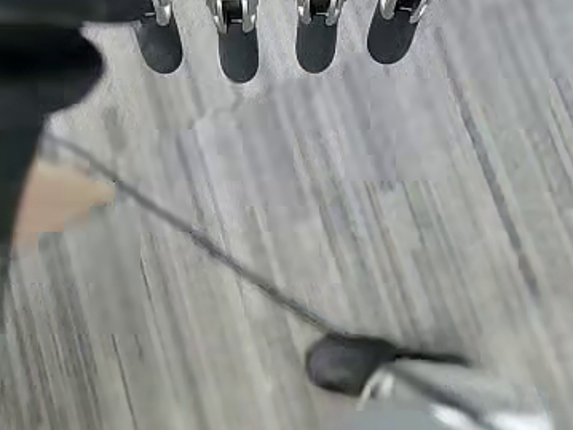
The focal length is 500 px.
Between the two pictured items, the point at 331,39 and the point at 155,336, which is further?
the point at 155,336

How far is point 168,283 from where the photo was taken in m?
0.626

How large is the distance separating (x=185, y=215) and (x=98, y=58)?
57.9 cm

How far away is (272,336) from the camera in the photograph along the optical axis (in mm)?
615

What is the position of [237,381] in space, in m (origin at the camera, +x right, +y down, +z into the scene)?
(-0.061, 0.198, 0.614)

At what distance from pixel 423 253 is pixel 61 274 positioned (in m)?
0.453

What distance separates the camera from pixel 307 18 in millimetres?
169

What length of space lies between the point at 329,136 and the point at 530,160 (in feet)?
0.740

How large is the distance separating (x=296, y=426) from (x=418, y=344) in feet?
0.554

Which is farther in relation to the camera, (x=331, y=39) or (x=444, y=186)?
(x=444, y=186)

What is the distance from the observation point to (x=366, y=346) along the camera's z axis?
0.592 meters

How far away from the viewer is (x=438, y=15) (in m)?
0.632

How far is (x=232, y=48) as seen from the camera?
0.177 m

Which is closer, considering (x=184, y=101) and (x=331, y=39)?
(x=331, y=39)

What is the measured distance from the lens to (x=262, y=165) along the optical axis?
630 millimetres

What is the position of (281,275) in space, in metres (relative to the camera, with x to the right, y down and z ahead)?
(-0.008, 0.073, 0.619)

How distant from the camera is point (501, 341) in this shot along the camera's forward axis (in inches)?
23.70

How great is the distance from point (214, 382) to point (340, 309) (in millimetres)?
175

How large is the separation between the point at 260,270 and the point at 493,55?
37.9 centimetres

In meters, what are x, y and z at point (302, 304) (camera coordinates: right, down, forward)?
(0.017, 0.106, 0.615)

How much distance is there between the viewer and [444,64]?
0.627 metres
